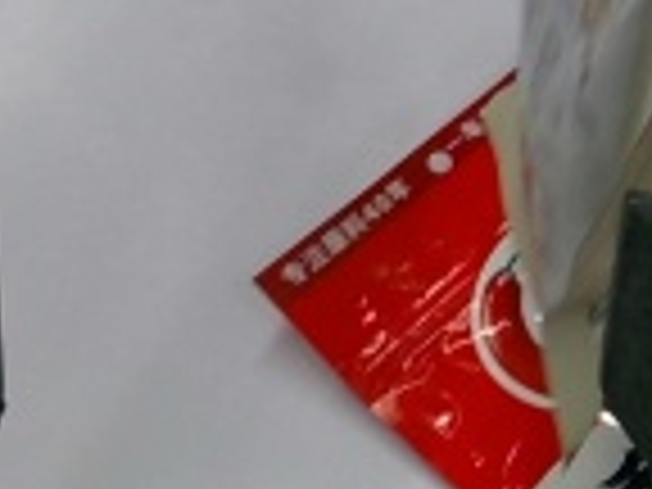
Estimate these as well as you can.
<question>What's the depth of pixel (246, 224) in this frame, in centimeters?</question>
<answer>Roughly 35.2 cm.</answer>
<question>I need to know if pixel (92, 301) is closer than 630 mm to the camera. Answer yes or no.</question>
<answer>Yes.</answer>
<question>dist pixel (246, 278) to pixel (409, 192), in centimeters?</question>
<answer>Roughly 6.2 cm.</answer>
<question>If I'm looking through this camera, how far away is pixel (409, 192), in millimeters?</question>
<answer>Roughly 333 mm.</answer>
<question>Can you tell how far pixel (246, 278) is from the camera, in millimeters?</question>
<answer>Roughly 338 mm.</answer>
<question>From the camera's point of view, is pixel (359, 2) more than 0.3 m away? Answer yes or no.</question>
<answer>Yes.</answer>
